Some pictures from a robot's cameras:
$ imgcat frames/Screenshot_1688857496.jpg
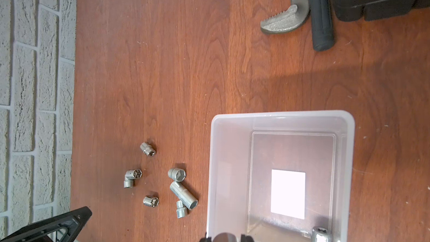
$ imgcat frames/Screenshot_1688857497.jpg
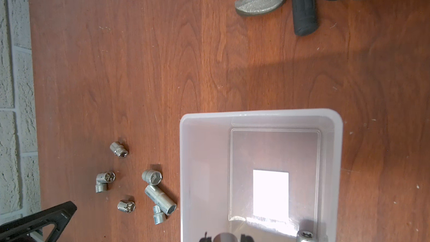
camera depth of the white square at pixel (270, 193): 18 centimeters
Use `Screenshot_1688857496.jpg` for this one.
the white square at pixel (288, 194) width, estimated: 4 centimeters
